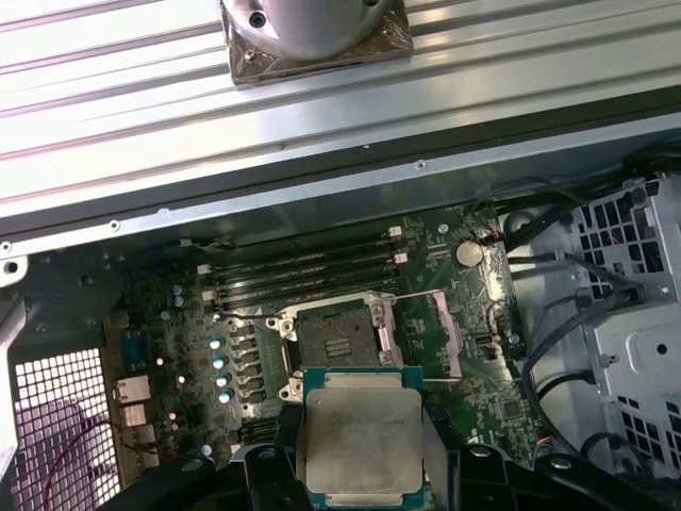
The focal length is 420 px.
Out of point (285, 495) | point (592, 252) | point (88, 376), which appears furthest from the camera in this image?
point (592, 252)

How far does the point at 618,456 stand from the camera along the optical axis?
330 mm

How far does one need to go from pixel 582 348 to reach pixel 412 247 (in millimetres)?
160

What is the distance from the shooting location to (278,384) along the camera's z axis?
0.33 meters

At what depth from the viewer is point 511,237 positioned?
339 millimetres

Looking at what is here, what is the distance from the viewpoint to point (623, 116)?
0.605ft

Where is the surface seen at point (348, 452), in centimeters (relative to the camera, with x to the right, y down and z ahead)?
(0.4, 7.2, 15.7)

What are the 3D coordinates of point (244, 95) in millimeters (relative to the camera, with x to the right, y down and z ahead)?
(-82, -144, 367)

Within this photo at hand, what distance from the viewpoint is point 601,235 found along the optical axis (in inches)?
12.05

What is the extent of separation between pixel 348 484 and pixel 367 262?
0.19 m

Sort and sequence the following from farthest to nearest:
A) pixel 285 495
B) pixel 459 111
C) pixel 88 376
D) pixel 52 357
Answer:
1. pixel 459 111
2. pixel 88 376
3. pixel 52 357
4. pixel 285 495

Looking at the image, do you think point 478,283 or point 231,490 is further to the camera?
point 478,283

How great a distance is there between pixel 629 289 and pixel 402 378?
190 mm

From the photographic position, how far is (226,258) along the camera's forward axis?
0.33 meters

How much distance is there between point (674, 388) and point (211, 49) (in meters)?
0.42

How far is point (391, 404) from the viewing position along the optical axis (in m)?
0.16

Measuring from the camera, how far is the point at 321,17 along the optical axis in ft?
1.03

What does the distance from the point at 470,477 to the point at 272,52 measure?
0.35 m

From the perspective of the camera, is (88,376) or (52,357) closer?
(52,357)

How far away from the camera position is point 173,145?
1.187 feet

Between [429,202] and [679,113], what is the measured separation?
0.16 meters

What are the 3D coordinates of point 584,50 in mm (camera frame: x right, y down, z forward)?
(207, -176, 350)

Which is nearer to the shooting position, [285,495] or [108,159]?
[285,495]
